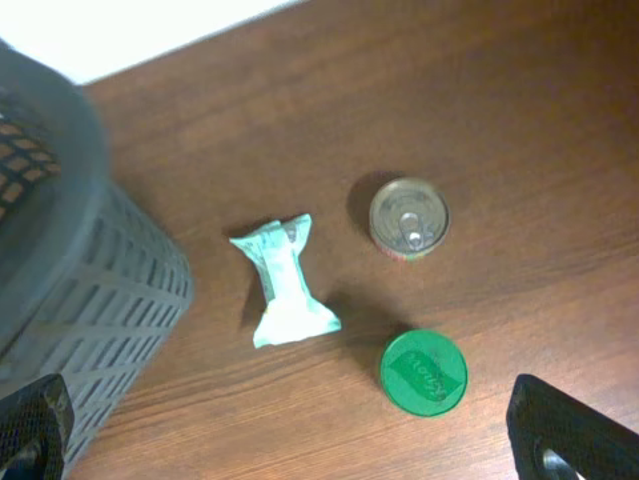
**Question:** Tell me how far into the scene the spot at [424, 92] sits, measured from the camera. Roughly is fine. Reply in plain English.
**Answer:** 19 in or so.

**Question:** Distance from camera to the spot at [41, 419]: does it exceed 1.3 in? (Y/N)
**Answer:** Y

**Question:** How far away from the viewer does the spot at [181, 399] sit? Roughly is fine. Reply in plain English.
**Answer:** Depth: 17 in.

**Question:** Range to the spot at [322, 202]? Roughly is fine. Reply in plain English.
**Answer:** I'd say 18 in.

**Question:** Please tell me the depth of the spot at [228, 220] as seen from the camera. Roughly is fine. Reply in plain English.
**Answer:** I'd say 18 in.

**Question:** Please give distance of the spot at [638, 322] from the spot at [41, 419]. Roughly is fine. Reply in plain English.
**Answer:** Estimated: 19 in.

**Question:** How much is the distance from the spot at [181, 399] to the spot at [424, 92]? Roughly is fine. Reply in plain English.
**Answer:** I'd say 16 in.

